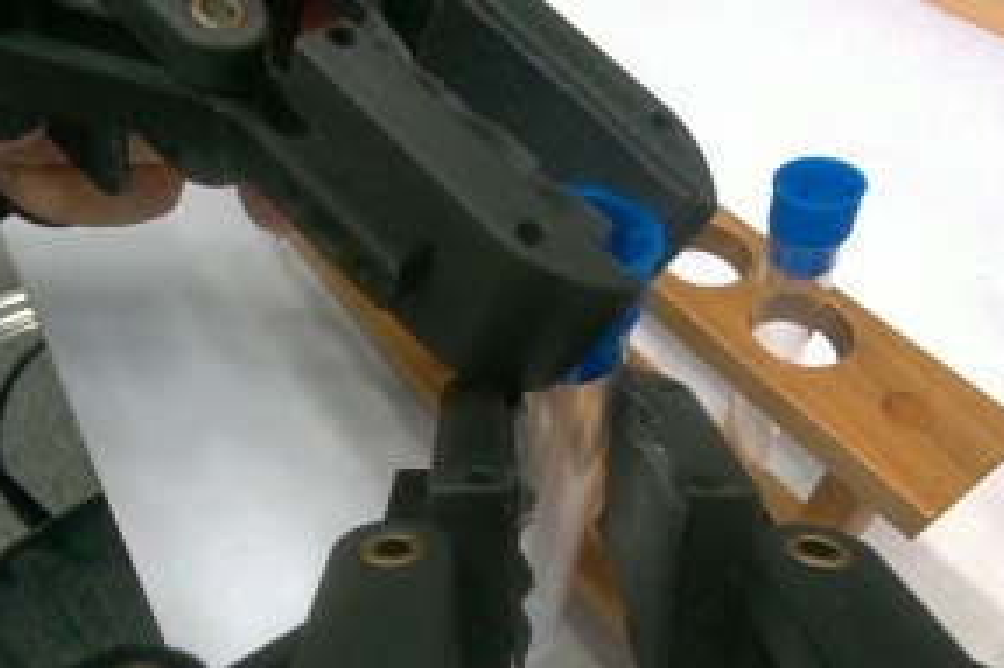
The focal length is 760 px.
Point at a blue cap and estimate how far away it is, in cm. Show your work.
Pixel: (816, 183)
Endpoints: (789, 274), (828, 158)
Apparent size = sqrt((828 - 789)^2 + (274 - 158)^2) = 122 px
Actual size ≈ 2.3 cm
Depth = focal length * actual size / apparent size = 760 * 2.3 / 122 = 14.3 cm
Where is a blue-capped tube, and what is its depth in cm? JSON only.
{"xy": [564, 501], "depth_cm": 9.5}
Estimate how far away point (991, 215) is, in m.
0.326
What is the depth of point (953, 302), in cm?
29.3
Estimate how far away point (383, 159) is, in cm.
7.0
